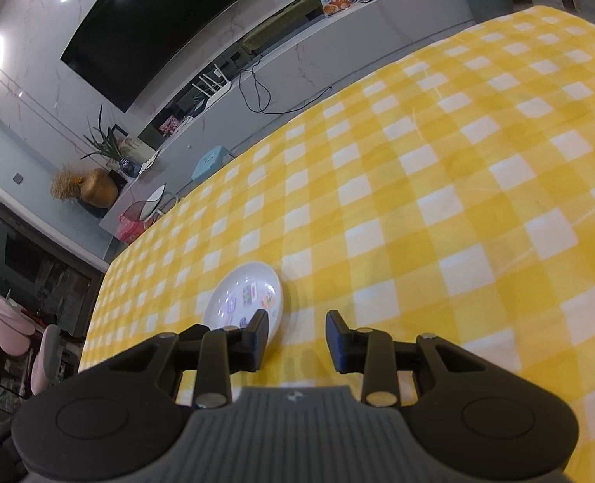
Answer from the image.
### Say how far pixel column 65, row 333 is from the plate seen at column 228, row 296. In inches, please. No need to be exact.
70 inches

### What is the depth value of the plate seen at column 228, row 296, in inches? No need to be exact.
10 inches

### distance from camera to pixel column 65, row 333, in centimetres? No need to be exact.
129 centimetres

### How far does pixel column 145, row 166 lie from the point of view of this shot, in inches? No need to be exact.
67 inches

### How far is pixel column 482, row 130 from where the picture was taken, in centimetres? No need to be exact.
19 centimetres

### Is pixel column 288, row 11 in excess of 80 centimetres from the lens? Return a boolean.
true

